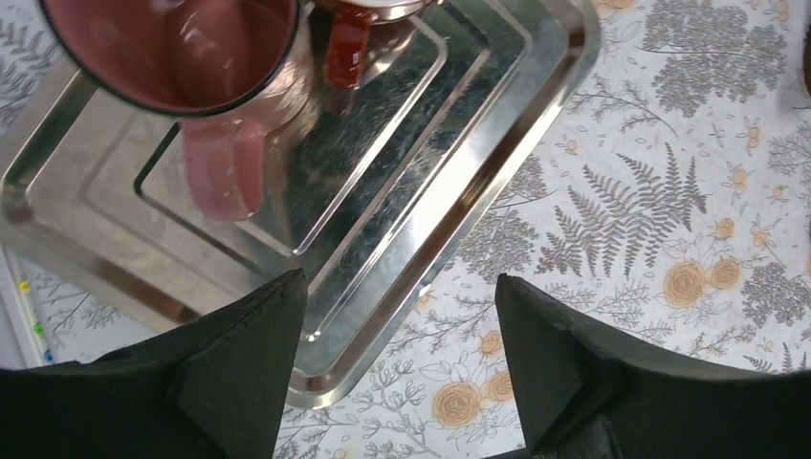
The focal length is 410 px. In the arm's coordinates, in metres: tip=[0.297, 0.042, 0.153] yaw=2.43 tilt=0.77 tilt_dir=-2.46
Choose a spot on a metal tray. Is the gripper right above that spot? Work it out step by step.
Metal tray: at (389, 174)
Spot straight below the gripper: (369, 236)
Error right in the picture: about 0.015 m
Error up in the picture: about 0.043 m
Picture right, in the arm's axes = (cos(yaw), sin(yaw)) = (cos(2.43), sin(2.43)) = (-0.757, 0.653)
Picture up, in the arm's axes = (-sin(yaw), cos(yaw)) = (-0.653, -0.757)
Move = error right * picture right + error up * picture up = 0.015 * (-0.757, 0.653) + 0.043 * (-0.653, -0.757) = (-0.039, -0.023) m
Target = tip + move = (0.297, 0.042) + (-0.039, -0.023) = (0.258, 0.019) m
Length of the move = sqrt((-0.039)^2 + (-0.023)^2) = 0.045 m
Lined up (within 0.02 m)? 0.045 >= 0.02, so no
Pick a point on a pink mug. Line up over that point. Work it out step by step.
Pink mug: at (204, 61)
Spot straight below the gripper: (369, 236)
Error right in the picture: about -0.099 m
Error up in the picture: about 0.109 m
Picture right, in the arm's axes = (cos(yaw), sin(yaw)) = (cos(2.43), sin(2.43)) = (-0.757, 0.653)
Picture up, in the arm's axes = (-sin(yaw), cos(yaw)) = (-0.653, -0.757)
Move = error right * picture right + error up * picture up = -0.099 * (-0.757, 0.653) + 0.109 * (-0.653, -0.757) = (0.004, -0.147) m
Target = tip + move = (0.297, 0.042) + (0.004, -0.147) = (0.301, -0.105) m
Length of the move = sqrt(0.004^2 + (-0.147)^2) = 0.147 m
Lined up already (within 0.02 m)? 0.147 >= 0.02, so no
